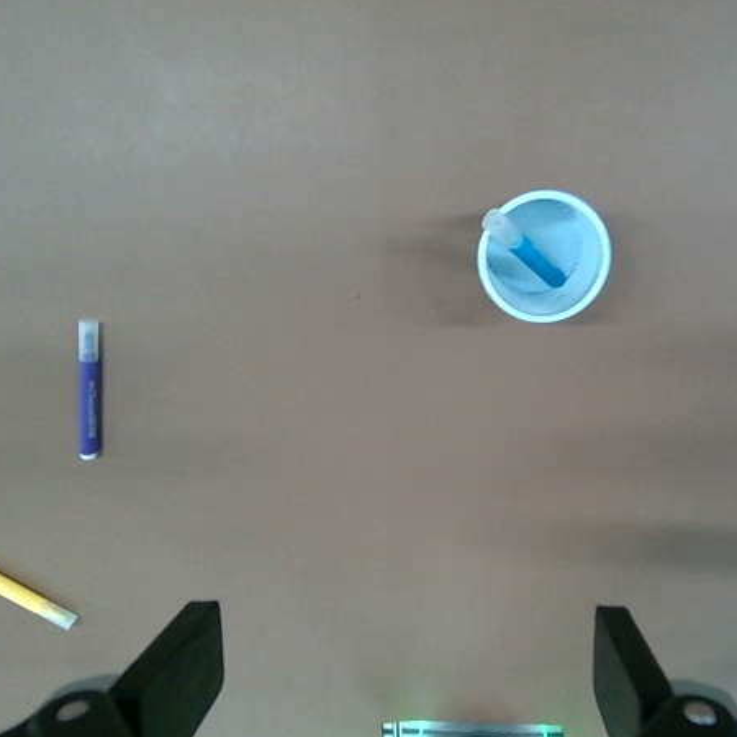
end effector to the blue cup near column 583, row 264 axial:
362 millimeters.
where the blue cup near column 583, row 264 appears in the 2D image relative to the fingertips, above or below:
Above.
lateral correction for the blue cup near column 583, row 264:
Right.
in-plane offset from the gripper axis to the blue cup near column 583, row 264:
117 millimeters to the right / 120 millimeters up.
